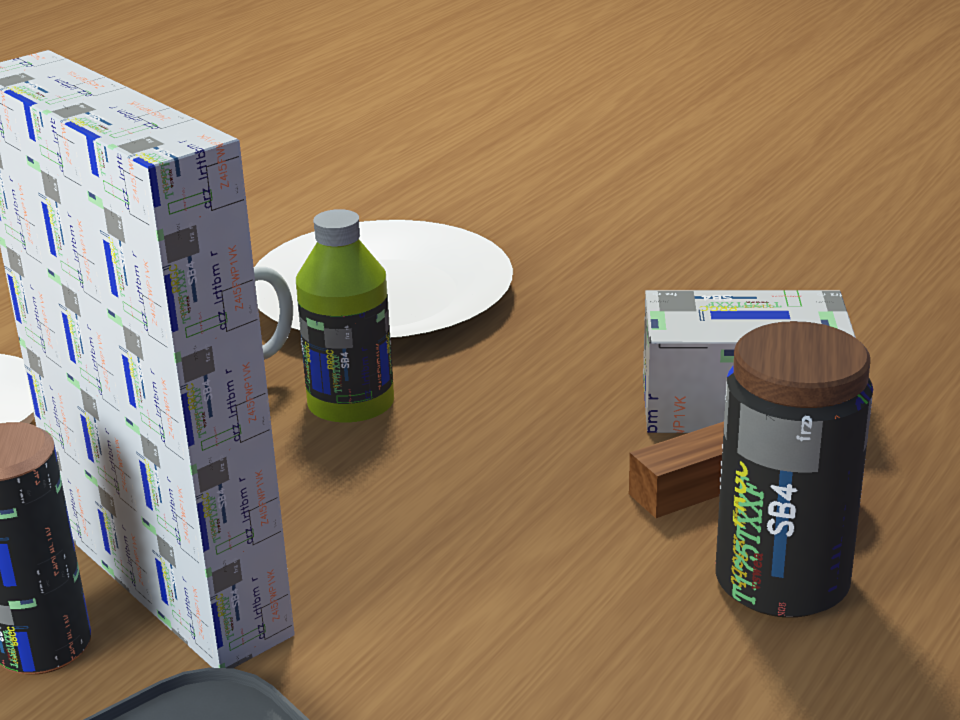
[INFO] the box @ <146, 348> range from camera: 752 mm
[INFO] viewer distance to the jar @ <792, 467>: 802 mm
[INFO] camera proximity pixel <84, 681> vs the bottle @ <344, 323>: Pixel <84, 681>
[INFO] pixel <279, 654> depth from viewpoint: 842 mm
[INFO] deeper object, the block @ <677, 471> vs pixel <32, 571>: The block @ <677, 471>
